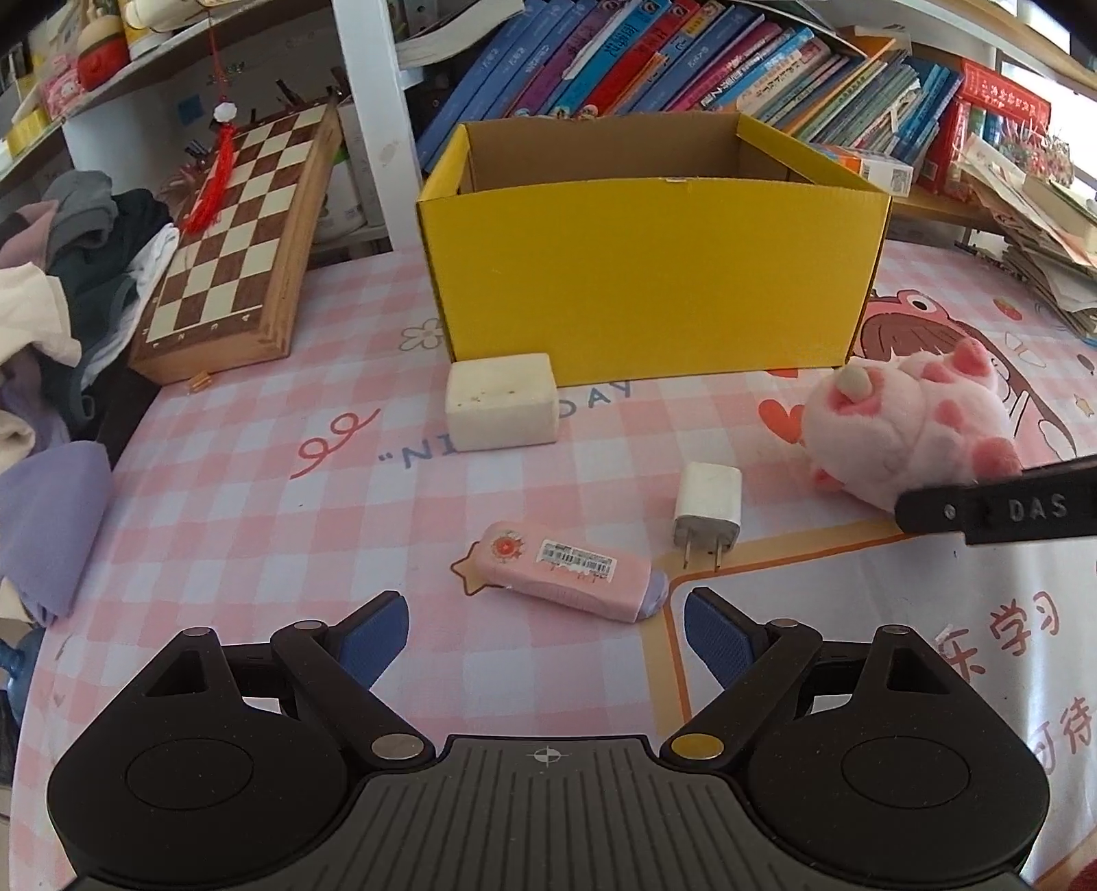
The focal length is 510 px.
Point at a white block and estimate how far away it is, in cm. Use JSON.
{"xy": [500, 404], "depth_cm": 23.8}
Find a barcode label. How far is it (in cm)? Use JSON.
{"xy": [581, 561], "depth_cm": 19.0}
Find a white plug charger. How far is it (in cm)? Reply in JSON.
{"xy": [710, 490], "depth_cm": 19.7}
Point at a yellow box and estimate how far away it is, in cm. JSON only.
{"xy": [634, 245], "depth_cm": 21.5}
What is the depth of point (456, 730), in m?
0.168
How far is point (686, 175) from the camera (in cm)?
36.7
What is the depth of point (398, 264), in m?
0.412
